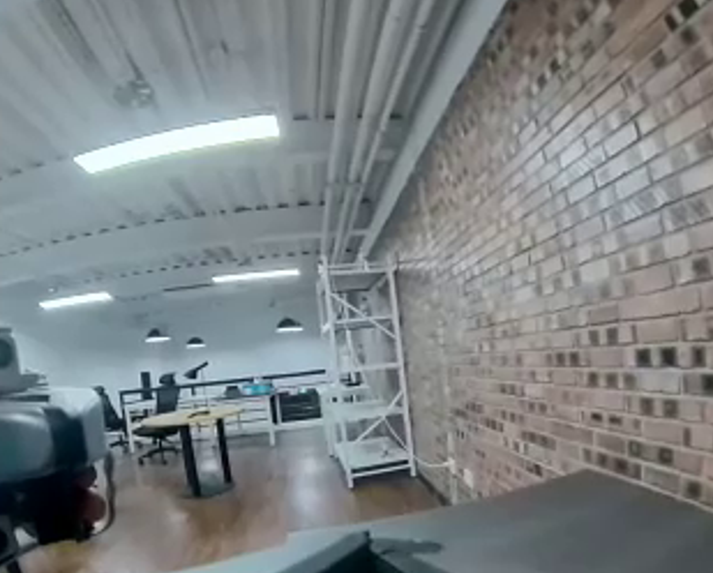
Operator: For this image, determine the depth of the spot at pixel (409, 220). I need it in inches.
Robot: approx. 105.6 inches
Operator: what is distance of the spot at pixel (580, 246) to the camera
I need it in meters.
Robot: approx. 0.953 meters
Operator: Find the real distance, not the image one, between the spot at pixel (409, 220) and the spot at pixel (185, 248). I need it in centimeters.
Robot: approx. 287.9 centimeters
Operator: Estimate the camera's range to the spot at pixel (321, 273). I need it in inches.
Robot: approx. 123.0 inches
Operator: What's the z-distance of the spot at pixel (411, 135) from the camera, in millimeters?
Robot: approx. 2430 millimeters
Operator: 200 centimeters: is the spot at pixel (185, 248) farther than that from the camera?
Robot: yes
